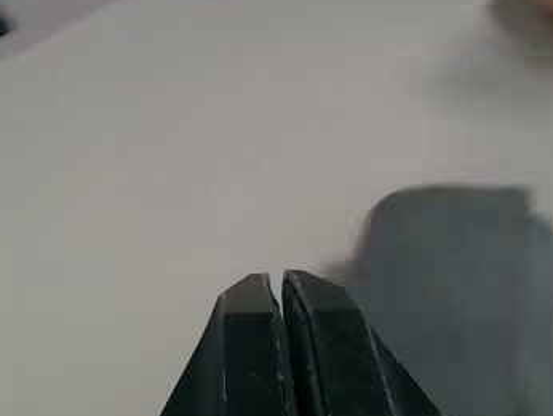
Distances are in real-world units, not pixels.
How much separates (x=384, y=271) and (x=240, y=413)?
0.411 ft

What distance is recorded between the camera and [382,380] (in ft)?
0.227

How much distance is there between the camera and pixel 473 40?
1.280 ft

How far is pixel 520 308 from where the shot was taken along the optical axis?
162 millimetres

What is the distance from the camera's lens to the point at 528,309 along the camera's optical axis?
0.162 meters

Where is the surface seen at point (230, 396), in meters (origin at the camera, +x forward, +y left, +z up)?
(0.066, 0.005, -0.020)

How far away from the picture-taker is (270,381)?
6.8cm

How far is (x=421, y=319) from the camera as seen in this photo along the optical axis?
164 millimetres

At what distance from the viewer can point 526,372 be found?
14.5 cm

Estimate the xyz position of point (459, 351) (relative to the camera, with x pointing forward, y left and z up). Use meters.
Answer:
(0.153, -0.043, -0.034)

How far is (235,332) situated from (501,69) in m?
0.319

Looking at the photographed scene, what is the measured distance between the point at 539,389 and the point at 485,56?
0.264 meters

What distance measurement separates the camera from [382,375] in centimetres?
7.0

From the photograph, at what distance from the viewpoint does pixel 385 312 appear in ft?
0.556

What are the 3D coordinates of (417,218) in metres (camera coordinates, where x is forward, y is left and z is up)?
(0.202, -0.044, -0.003)
